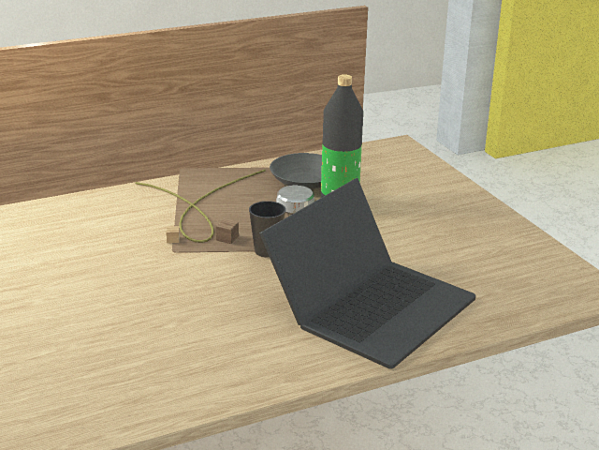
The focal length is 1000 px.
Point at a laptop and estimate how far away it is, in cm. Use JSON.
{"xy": [356, 280], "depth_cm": 197.6}
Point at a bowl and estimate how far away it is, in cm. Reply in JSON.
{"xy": [299, 170], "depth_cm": 245.0}
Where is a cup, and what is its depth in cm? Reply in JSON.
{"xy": [263, 220], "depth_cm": 203.4}
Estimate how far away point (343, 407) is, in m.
2.883
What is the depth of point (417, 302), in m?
1.924
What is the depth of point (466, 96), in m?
4.348
